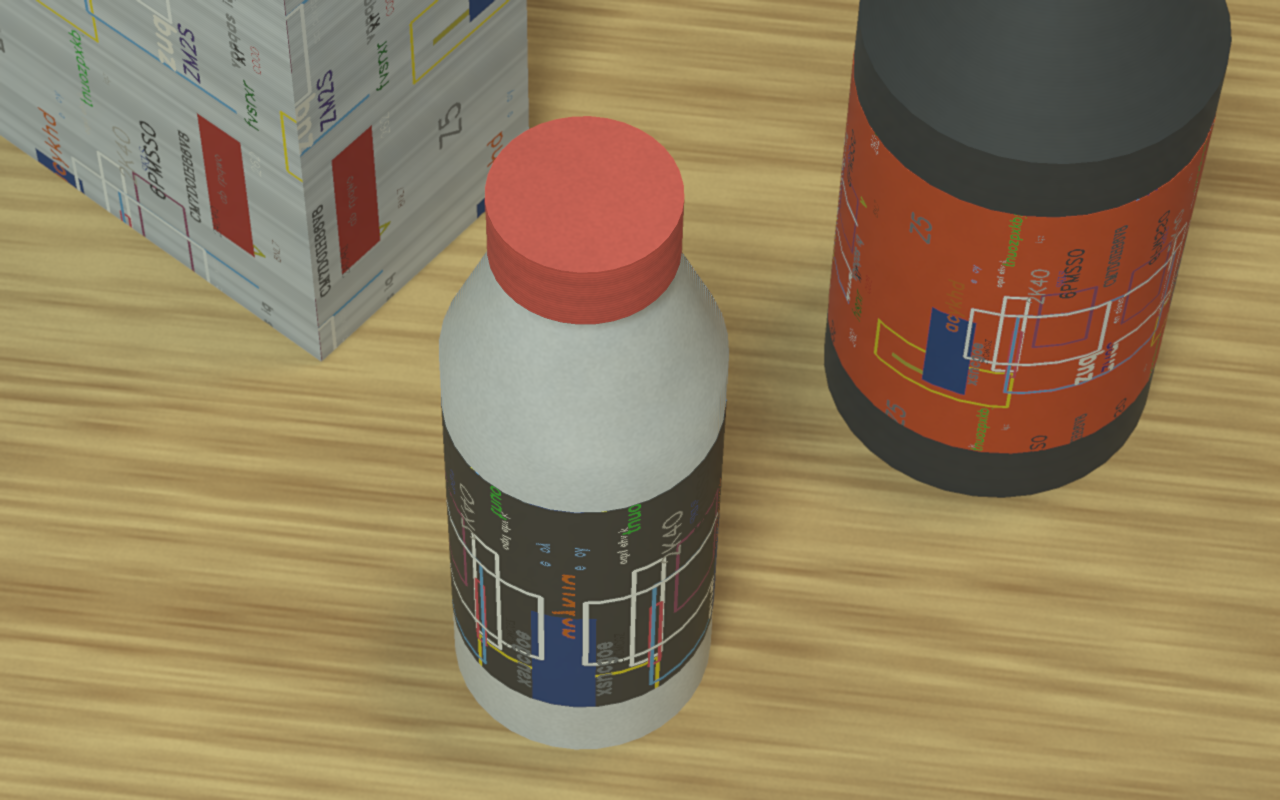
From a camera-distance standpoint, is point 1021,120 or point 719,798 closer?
point 1021,120

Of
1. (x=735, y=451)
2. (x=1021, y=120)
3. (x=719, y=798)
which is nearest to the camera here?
(x=1021, y=120)

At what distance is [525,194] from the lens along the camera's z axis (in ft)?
1.67

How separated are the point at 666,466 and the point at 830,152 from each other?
16.1 centimetres

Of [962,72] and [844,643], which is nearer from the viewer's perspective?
[962,72]

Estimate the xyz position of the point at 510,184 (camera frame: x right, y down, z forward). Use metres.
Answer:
(-0.019, -0.032, 0.509)

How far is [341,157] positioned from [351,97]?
0.01 meters

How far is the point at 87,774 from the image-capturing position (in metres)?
0.60

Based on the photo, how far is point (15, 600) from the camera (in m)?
0.62

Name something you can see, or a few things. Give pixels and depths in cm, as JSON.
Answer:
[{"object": "bottle", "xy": [583, 441], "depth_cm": 52.4}]

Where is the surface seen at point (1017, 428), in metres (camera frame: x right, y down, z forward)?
(0.068, 0.005, 0.614)

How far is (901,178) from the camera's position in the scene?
1.876ft

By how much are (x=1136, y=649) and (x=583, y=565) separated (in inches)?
4.70

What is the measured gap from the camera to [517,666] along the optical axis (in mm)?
582

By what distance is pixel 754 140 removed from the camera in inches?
26.81

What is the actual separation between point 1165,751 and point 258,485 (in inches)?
6.83

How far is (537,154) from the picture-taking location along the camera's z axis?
1.680 feet

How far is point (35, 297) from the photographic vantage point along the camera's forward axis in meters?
0.66
